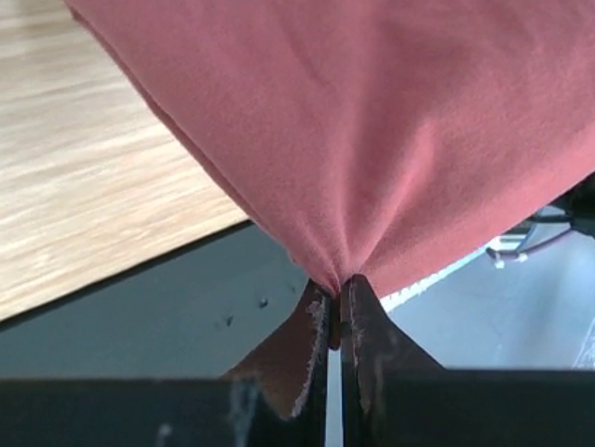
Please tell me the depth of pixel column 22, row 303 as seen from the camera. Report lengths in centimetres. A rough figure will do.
Approximately 29 centimetres.
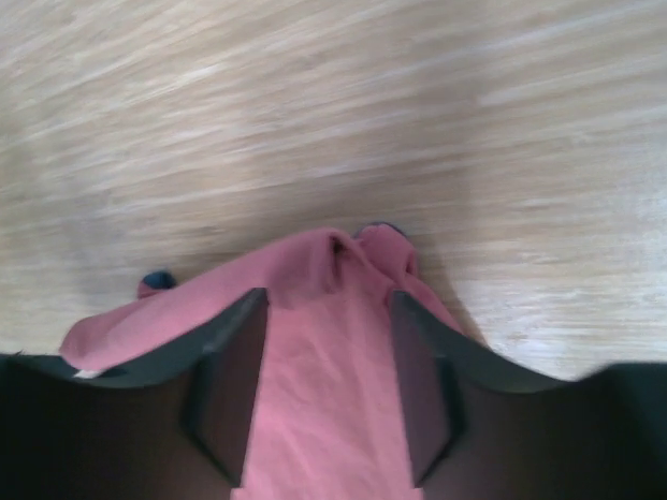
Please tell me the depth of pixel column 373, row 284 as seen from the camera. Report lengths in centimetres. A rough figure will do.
Approximately 18 centimetres.
